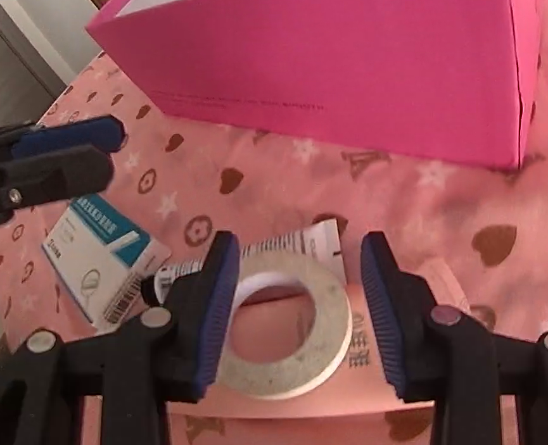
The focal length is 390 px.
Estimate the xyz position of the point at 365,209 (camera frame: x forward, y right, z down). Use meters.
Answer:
(0.181, 0.043, -0.006)

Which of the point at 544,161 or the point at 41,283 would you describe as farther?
the point at 41,283

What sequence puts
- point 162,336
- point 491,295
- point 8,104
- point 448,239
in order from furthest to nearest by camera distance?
1. point 8,104
2. point 448,239
3. point 491,295
4. point 162,336

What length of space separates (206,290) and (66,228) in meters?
0.219

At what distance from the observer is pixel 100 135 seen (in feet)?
0.549

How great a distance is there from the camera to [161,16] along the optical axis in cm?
17.8

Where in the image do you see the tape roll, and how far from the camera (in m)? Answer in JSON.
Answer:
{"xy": [289, 331], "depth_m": 0.146}

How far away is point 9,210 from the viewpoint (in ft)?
0.397

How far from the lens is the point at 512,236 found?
5.33 inches

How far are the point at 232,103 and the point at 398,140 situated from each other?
0.353 feet

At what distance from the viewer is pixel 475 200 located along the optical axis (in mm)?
153

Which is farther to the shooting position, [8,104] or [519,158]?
[8,104]

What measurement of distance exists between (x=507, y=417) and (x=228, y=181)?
7.65 inches

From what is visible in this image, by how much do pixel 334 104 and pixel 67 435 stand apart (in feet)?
0.550

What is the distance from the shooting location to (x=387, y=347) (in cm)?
8.6

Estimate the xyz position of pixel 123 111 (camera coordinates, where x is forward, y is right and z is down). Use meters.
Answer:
(0.367, -0.156, -0.108)

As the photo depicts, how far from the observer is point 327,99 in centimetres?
17.6

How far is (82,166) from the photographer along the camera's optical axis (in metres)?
0.130
